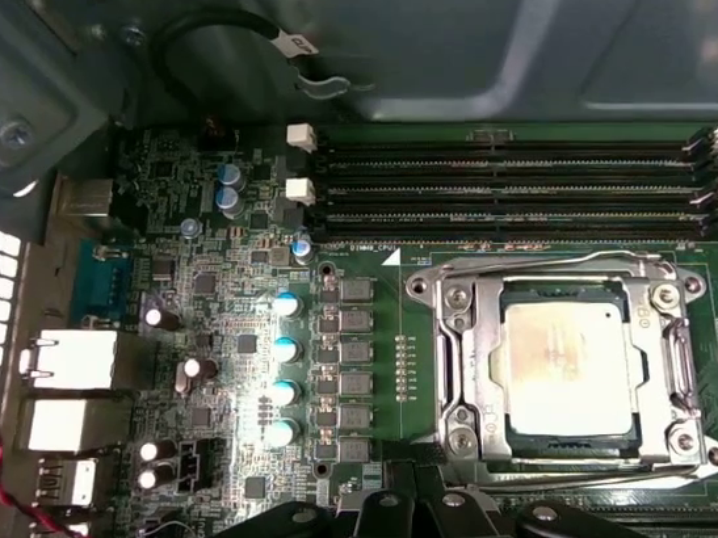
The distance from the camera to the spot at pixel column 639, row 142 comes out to 7.2 inches.
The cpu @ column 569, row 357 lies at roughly 6.4 inches from the camera.
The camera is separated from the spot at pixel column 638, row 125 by 7.4 inches.
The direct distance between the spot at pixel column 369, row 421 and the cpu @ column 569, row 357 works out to 2.6 inches.
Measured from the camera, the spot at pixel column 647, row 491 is 6.3 inches away.
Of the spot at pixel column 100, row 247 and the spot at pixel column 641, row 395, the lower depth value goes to the spot at pixel column 641, row 395.
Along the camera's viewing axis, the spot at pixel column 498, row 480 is 6.4 inches out.
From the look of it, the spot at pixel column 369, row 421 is 6.6 inches from the camera.
